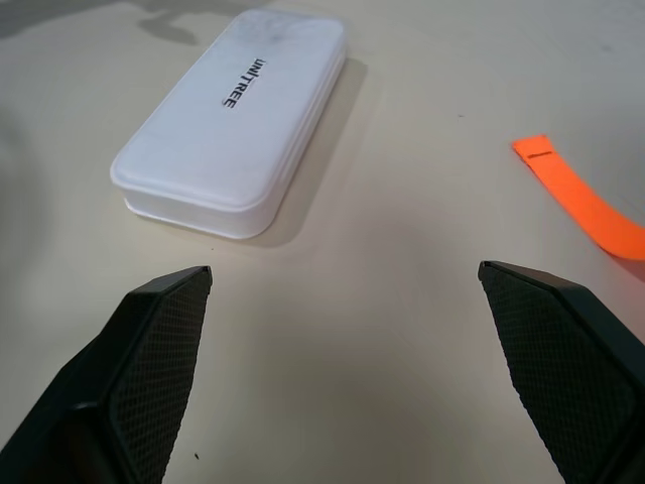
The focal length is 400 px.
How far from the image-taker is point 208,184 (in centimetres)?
18.7

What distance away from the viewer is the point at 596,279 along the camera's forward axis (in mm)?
184

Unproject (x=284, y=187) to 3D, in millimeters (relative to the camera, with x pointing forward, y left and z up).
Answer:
(203, 16, 28)

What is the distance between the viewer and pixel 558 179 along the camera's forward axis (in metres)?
0.221

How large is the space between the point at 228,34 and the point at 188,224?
13.8cm

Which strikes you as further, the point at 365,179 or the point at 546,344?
the point at 365,179

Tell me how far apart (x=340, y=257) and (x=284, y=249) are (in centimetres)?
2.6

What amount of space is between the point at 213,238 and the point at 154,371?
5.02 inches

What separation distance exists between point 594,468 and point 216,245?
160 mm

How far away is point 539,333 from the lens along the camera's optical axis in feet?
0.249

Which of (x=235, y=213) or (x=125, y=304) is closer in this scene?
(x=125, y=304)

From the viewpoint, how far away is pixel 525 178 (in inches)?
8.71

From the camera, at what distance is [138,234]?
0.193 meters

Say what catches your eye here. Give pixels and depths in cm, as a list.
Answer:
- box [238,116]: 21.2 cm

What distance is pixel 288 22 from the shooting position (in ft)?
0.874

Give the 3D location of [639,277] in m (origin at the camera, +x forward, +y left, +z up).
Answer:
(0.185, -0.152, -0.017)

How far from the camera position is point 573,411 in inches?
2.62

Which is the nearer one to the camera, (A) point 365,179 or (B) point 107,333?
(B) point 107,333
